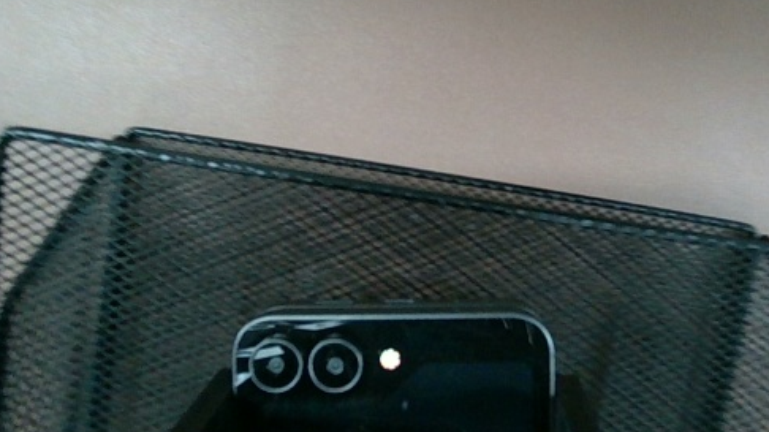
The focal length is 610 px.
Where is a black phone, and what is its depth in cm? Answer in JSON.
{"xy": [399, 421], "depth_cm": 13.6}
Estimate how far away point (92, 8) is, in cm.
21.8
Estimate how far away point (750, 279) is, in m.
0.238
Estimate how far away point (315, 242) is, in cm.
22.6
